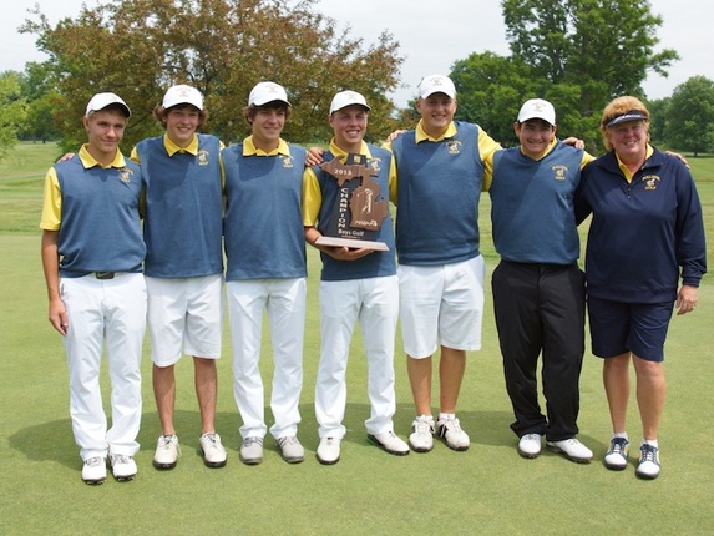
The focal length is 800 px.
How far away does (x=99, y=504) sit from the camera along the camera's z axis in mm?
3865

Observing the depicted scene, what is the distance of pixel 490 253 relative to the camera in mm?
13440

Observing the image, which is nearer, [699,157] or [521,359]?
[521,359]

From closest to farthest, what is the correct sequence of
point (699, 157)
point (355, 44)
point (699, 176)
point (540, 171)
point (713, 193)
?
point (540, 171), point (355, 44), point (713, 193), point (699, 176), point (699, 157)

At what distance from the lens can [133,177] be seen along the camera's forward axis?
14.2 ft

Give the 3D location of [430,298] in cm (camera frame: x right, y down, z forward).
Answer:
(44, 18, 481)

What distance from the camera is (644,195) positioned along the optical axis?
4.27 metres

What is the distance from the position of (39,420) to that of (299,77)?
16.3 meters

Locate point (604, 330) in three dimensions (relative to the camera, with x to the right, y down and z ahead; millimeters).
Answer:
(1399, 355, 4503)

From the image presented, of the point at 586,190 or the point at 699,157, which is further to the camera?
the point at 699,157

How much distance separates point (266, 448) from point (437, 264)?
1.47 metres

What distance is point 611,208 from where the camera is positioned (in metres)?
4.31

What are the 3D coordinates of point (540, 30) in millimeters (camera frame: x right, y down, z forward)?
(11956, -15494, 52166)

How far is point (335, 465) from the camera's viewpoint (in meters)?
4.39

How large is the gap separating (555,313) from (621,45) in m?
48.7

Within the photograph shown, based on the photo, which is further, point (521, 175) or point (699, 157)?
point (699, 157)

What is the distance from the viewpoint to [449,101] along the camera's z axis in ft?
15.5

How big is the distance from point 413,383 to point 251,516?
5.21ft

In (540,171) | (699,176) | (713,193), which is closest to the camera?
(540,171)

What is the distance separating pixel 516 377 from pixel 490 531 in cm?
145

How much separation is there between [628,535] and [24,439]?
11.1 ft

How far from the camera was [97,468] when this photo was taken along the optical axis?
4201 millimetres

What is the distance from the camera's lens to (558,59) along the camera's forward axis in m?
51.9
